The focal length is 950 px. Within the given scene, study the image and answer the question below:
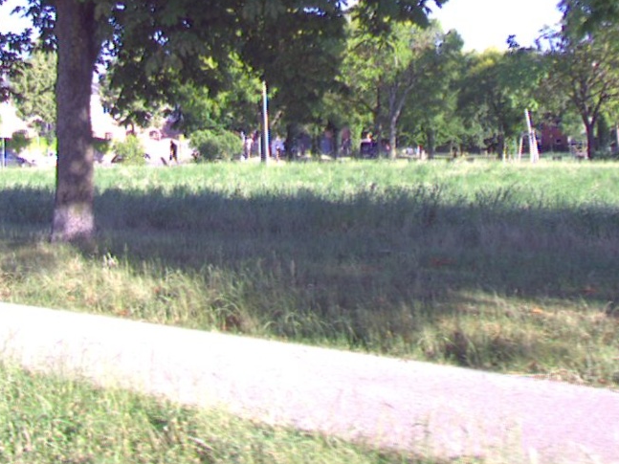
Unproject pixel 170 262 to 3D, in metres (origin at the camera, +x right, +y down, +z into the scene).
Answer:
(-1.49, 0.32, 10.19)

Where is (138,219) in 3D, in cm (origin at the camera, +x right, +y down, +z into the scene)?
(-300, -21, 1649)

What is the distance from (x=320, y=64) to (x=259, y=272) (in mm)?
3192

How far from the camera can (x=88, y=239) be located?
461 inches

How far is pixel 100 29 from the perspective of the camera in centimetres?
1046

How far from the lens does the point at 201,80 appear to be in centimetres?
1460

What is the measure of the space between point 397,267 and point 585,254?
7.94ft

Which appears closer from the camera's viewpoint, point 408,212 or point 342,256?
point 342,256

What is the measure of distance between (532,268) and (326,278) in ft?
6.12

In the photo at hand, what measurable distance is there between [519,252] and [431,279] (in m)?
3.13

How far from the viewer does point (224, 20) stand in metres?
13.5

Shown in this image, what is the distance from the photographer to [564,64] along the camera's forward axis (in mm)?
46782

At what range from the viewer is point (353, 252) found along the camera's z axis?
10893 millimetres

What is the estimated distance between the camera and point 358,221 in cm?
1410

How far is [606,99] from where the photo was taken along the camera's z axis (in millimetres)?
48137

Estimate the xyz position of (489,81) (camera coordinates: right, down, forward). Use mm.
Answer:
(9294, -7686, 50609)

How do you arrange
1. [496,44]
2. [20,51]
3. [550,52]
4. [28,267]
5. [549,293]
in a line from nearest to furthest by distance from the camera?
[549,293] → [28,267] → [20,51] → [550,52] → [496,44]

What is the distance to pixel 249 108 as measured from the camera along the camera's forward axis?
1992 inches

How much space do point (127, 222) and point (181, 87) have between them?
3013 millimetres

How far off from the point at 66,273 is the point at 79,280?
39 centimetres

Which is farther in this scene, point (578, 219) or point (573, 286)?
point (578, 219)

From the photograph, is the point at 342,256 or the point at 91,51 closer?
the point at 342,256

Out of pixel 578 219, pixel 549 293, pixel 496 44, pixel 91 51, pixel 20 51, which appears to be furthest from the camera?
pixel 496 44
